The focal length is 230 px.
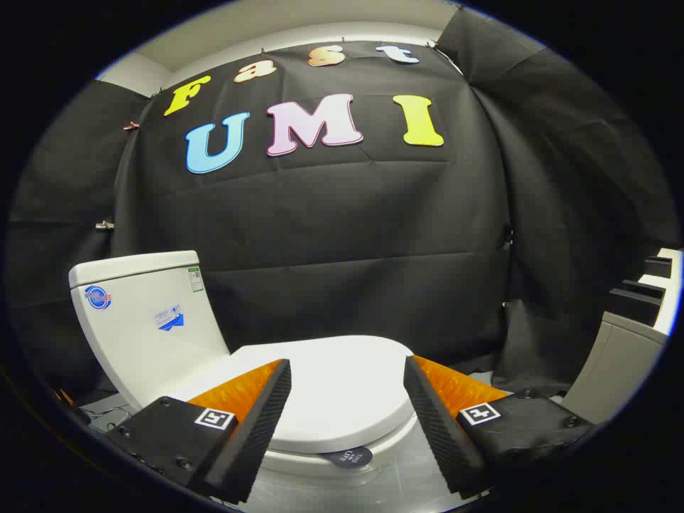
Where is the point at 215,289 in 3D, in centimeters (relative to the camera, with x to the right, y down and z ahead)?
(-51.8, 15.0, 84.8)

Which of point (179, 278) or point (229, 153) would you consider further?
point (229, 153)

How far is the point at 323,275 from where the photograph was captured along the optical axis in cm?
84.4

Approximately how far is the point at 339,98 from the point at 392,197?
0.591 m

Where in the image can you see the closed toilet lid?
[334,385]

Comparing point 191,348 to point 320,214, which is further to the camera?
point 320,214

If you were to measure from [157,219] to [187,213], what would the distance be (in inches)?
8.17

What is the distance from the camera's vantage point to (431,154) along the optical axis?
2.679 ft

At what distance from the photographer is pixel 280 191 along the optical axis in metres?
0.834

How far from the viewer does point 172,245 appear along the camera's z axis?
84.5 centimetres

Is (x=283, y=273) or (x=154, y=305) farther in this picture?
(x=283, y=273)

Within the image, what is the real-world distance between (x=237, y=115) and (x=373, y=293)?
1.112 m

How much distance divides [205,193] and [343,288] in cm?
73.4

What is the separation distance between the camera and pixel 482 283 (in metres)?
0.837

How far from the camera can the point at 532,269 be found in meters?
0.704

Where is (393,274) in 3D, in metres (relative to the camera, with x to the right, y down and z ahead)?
(0.190, 0.076, 0.841)

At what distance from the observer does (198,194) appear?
0.836 meters

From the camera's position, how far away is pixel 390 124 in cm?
81.4
